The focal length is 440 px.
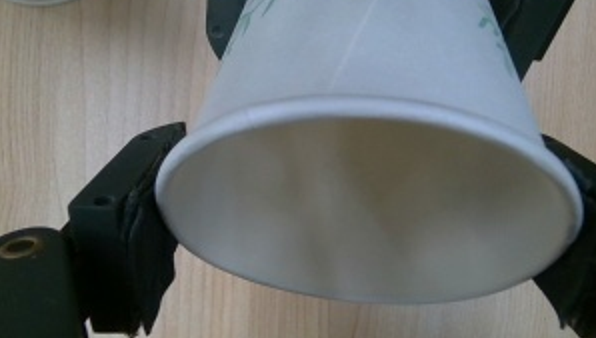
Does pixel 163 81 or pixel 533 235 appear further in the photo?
pixel 163 81

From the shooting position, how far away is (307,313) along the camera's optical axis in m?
0.198

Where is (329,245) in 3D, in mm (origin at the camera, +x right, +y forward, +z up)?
(7, 99, -17)

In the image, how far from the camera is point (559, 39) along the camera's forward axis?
7.99 inches

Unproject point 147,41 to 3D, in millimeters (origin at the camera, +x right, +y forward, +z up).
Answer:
(-65, 184, 55)

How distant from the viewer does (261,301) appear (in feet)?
0.641

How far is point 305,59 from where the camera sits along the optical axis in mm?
56

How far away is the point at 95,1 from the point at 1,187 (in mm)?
88

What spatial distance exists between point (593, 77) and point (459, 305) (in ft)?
0.414

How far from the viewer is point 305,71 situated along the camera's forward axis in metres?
0.054

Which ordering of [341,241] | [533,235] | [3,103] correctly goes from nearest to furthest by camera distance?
[533,235], [341,241], [3,103]

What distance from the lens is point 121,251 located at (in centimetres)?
6.9

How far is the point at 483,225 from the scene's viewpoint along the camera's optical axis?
8.5cm

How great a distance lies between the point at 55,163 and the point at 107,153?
2.2cm

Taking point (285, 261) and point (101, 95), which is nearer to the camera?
point (285, 261)

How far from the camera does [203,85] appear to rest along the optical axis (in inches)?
7.37

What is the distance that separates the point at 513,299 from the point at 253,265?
164 mm

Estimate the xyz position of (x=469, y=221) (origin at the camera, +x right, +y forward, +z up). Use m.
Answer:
(0.034, 0.088, -0.010)

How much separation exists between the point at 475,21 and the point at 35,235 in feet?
0.250

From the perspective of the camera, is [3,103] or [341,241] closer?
[341,241]

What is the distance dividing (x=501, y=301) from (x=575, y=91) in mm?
106

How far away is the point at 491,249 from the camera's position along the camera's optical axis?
3.33 inches

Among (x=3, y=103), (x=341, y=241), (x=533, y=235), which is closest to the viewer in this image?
(x=533, y=235)
